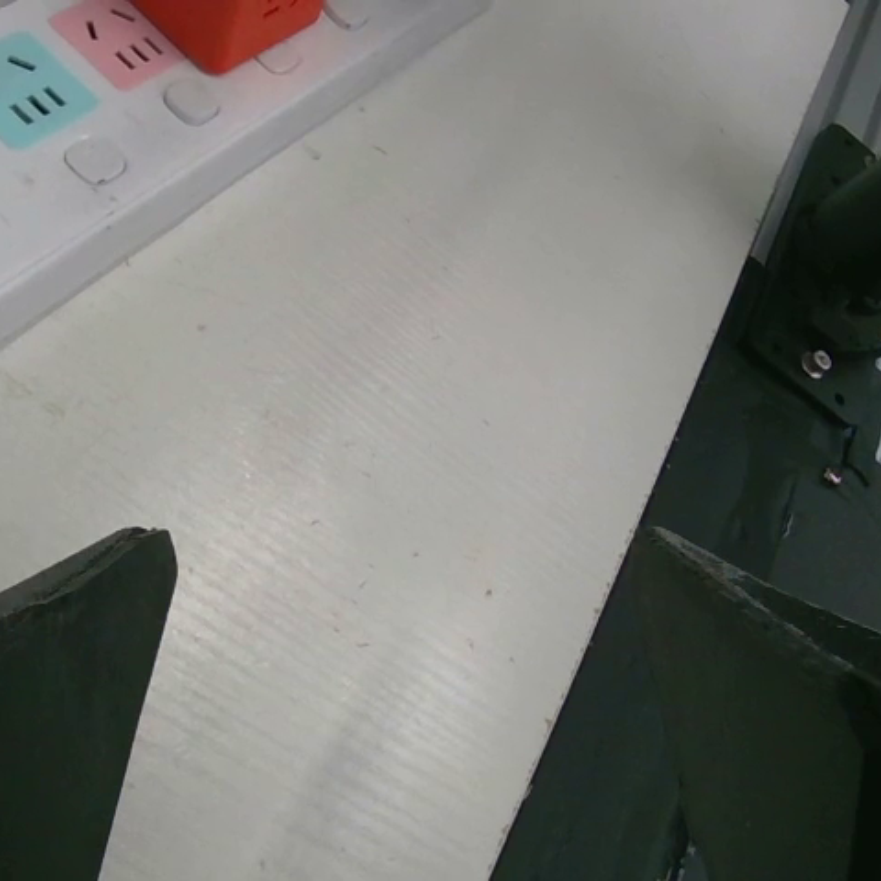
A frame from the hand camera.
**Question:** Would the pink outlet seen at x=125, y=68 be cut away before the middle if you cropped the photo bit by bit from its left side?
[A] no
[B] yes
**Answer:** B

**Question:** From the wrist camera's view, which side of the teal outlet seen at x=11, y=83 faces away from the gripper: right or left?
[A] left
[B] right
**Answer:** A

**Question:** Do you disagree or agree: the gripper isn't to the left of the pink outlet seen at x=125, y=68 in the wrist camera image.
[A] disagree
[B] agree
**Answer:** B

